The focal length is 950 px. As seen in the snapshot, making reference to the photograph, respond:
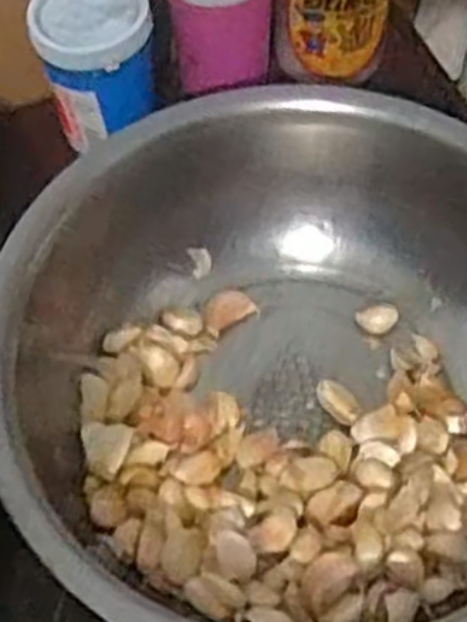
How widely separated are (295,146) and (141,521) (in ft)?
0.897

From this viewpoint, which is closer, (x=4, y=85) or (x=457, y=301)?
(x=457, y=301)

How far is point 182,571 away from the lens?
56.5 cm

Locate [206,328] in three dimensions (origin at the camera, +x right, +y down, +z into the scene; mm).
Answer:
(-20, 13, 693)

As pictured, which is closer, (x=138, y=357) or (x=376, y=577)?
(x=376, y=577)

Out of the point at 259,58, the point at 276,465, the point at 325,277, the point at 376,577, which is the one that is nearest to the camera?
the point at 376,577

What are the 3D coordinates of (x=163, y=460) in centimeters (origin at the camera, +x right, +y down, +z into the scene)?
(-4.6, 9.7, 62.8)

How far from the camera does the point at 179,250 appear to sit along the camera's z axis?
70.0 cm

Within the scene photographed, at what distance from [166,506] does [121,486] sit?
0.031 meters

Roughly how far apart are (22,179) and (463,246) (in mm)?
406

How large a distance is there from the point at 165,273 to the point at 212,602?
0.248m

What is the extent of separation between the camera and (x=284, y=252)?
0.704 m

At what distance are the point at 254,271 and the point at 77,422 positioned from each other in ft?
0.573

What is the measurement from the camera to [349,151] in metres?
0.660

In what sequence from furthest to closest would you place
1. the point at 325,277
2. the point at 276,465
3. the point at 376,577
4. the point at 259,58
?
the point at 259,58
the point at 325,277
the point at 276,465
the point at 376,577

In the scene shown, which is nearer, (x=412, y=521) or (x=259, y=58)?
(x=412, y=521)

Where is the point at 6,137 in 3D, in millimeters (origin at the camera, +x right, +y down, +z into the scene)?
(-200, -153, 823)

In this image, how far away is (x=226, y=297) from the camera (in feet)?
2.293

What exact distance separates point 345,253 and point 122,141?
0.184 meters

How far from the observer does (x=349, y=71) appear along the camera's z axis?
2.626 feet

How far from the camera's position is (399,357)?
0.672 metres

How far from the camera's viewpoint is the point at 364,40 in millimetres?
773

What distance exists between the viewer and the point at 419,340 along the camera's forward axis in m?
0.683
